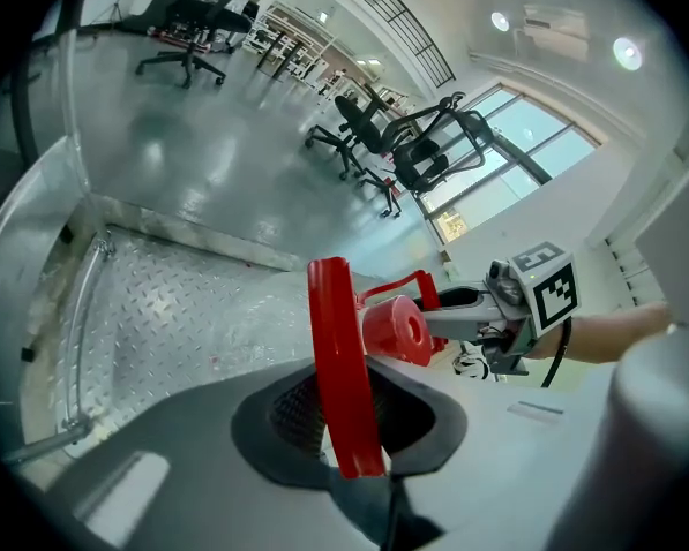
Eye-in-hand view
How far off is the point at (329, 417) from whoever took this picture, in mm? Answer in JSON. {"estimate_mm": 73}
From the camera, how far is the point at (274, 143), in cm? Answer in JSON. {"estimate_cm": 85.0}
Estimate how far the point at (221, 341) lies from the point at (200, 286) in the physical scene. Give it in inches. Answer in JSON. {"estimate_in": 7.0}
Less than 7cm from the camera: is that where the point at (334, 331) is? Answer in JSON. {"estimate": false}
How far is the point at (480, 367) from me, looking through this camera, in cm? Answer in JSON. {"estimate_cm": 175.4}
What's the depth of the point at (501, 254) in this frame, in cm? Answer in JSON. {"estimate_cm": 230.1}
